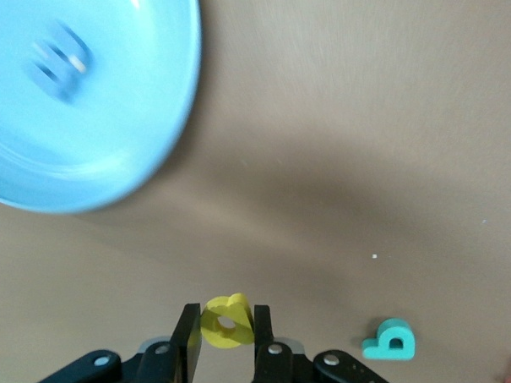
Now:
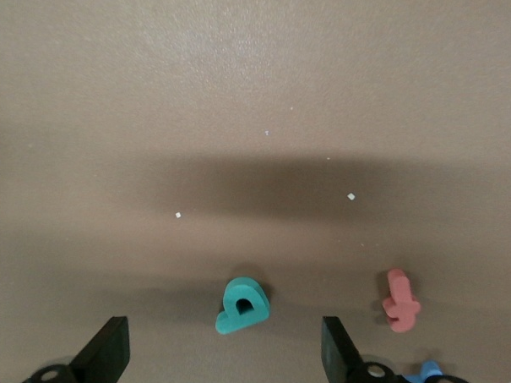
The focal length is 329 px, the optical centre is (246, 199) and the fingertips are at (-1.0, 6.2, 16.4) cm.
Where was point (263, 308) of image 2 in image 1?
[411, 350]
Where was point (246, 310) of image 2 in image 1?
[395, 347]
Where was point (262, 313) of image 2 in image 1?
[408, 354]
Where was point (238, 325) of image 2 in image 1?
[383, 355]
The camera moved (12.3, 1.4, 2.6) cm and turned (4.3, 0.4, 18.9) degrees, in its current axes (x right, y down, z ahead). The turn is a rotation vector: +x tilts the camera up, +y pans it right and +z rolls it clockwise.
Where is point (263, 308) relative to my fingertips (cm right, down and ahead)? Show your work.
Match in image 1: (411, 350)
Lens distortion: small
Corrected for the turn = (411, 350) rotated by (-4.3, -0.4, -18.9) degrees = (458, 316)
Shift in x = 458 - 263 = 195 px
Pixels from centre = 458 - 246 = 212 px
Depth = (focal length · move right - pixels from centre · move ahead) / shift = (329 · 12.3 - 212 · 2.6) / 195 = (4046.7 - 551.2) / 195 = 3495.5 / 195 = 17.9 cm
Right of the camera = (x - centre x) · depth / focal length = (263 - 246) · 17.9 / 329 = 0.9 cm
Down from the camera = (y - centre y) · depth / focal length = (308 - 199) · 17.9 / 329 = 5.9 cm
From the fingertips = (right, down, depth) - fingertips = (0.9, 5.9, 17.9) - (-1.0, 6.2, 16.4) = (1.9, -0.3, 1.5) cm
Would closing now pinch that exact spot? maybe
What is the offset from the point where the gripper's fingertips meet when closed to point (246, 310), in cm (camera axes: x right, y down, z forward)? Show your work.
Match in image 1: (395, 347)
Lens distortion: small
Corrected for the turn = (395, 347) rotated by (-4.3, -0.4, -18.9) degrees = (442, 318)
Shift in x = 442 - 246 = 196 px
Pixels from centre = 442 - 246 = 196 px
Depth = (focal length · move right - pixels from centre · move ahead) / shift = (329 · 12.3 - 196 · 2.6) / 196 = (4046.7 - 509.6) / 196 = 3537.1 / 196 = 18.0 cm
Right of the camera = (x - centre x) · depth / focal length = (246 - 246) · 18.0 / 329 = 0.0 cm
Down from the camera = (y - centre y) · depth / focal length = (310 - 199) · 18.0 / 329 = 6.1 cm
From the fingertips = (right, down, depth) - fingertips = (0.0, 6.1, 18.0) - (-1.0, 6.2, 16.4) = (1.0, -0.1, 1.6) cm
Would closing now pinch that exact spot? no
